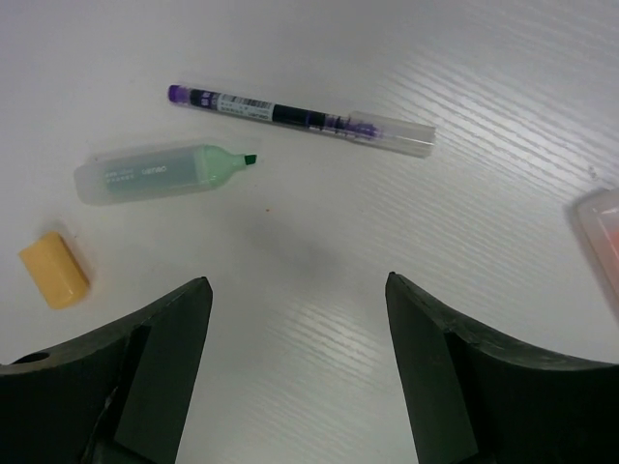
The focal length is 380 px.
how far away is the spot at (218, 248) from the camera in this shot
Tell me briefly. Estimated at 21.8 cm.
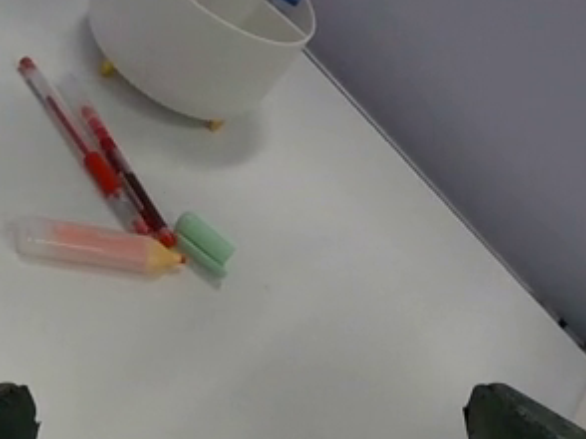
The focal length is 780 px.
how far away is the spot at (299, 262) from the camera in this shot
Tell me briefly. Estimated at 56.1 cm.
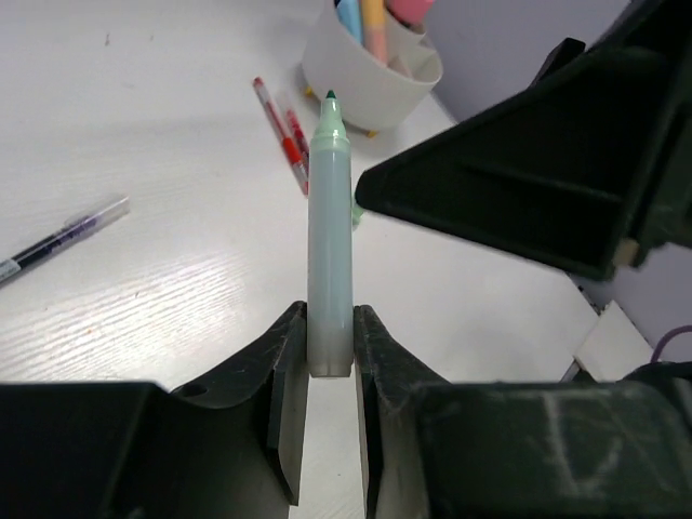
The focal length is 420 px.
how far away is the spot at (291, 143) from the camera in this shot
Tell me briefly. Estimated at 42.3 cm.
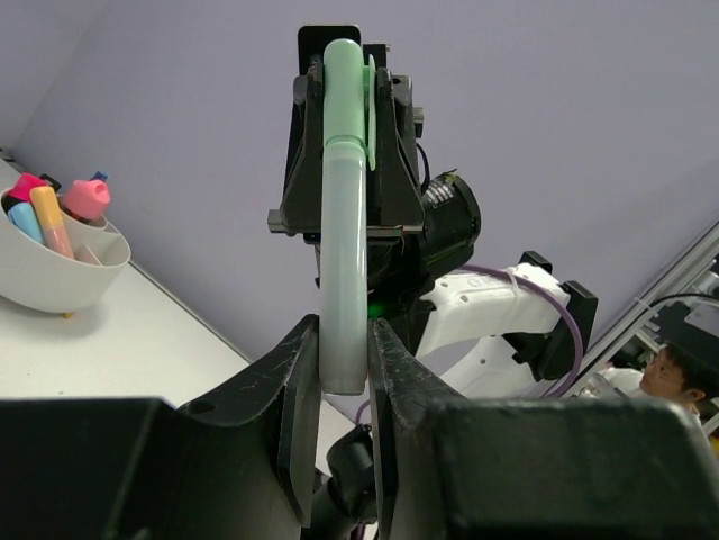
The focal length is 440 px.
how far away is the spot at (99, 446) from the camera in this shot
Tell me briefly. Estimated at 3.2 cm.
